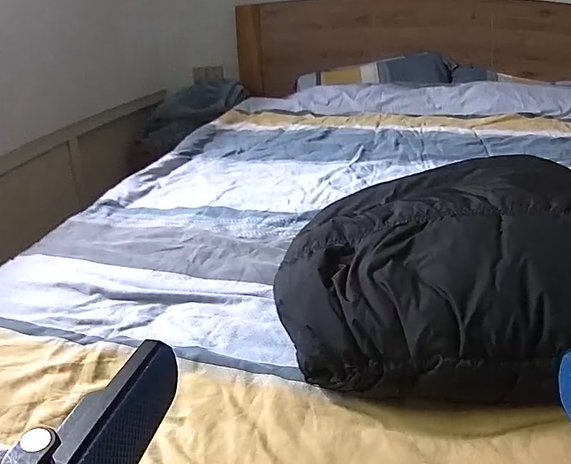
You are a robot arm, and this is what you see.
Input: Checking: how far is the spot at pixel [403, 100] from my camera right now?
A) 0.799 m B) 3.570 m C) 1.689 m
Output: C)
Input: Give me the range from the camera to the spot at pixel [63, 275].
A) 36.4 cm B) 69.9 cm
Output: B)
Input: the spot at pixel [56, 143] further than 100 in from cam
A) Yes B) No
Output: B)
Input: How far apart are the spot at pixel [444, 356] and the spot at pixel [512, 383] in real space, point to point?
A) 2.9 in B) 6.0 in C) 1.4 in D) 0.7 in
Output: A)
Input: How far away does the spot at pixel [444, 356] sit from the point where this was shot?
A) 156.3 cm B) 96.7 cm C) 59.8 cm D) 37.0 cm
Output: D)
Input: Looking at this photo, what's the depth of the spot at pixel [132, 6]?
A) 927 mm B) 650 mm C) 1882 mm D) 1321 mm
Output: C)
